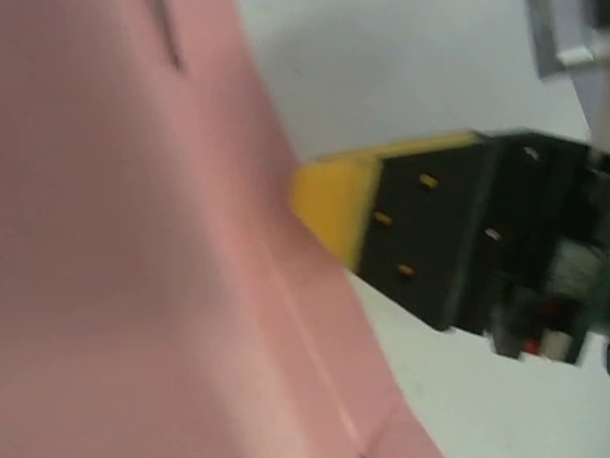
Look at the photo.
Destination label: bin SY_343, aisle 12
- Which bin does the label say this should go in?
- It should go in bin SY_343.
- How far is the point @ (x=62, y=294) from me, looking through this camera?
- Estimated at 15.4 cm.
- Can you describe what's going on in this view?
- A dark gripper finger with a yellow tip reaches in from the right. Its tip is at the edge of a large, smooth pink surface that fills the left side. Behind them is a plain, pale grey-white background, and the picture is somewhat blurry.
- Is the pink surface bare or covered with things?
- The pink surface looks mostly bare, apart from a thin dark mark or object near the top.
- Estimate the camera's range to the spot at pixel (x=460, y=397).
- Maybe 27.6 cm.
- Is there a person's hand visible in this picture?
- No, there isn't.
